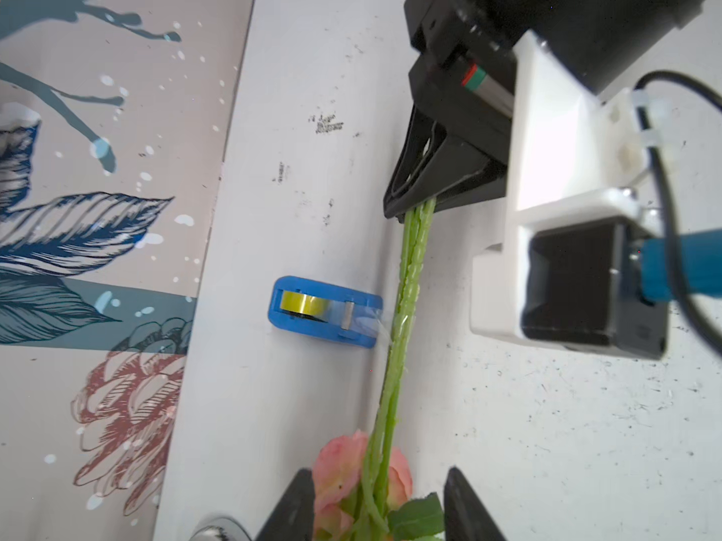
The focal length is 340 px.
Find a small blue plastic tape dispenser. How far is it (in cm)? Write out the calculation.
Position in the image: (328, 312)
Edge pixels: (270, 298), (379, 323)
Size in the image = √((379 - 270)² + (323 - 298)²) = 112 px
Real size ≈ 12.2 cm
Distance = focal length × real size / size in the image = 340 × 12.2 / 112 = 37.0 cm
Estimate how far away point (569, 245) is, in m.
0.090
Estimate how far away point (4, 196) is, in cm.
38.5
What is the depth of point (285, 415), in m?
0.393
